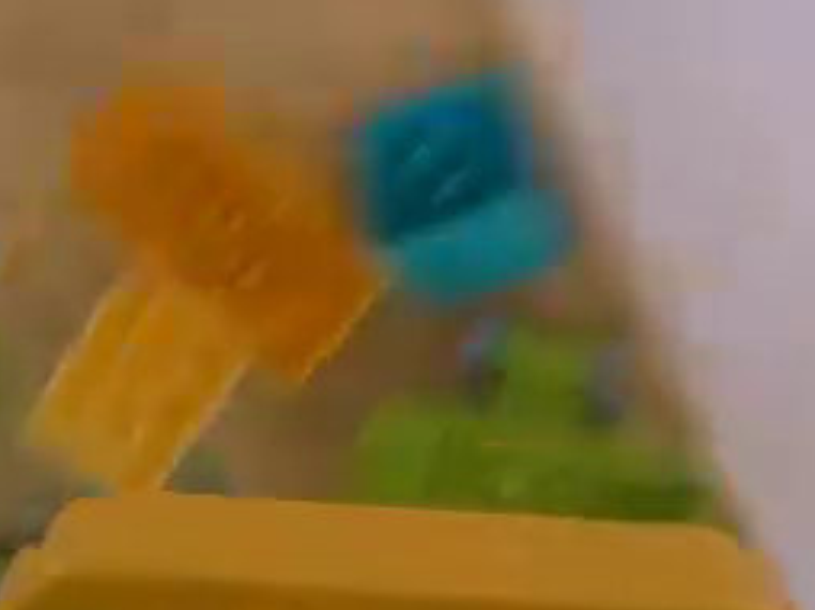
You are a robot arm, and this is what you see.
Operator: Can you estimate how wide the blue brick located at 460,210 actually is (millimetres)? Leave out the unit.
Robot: 35
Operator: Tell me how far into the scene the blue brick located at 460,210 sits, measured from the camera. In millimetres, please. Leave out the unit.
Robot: 239
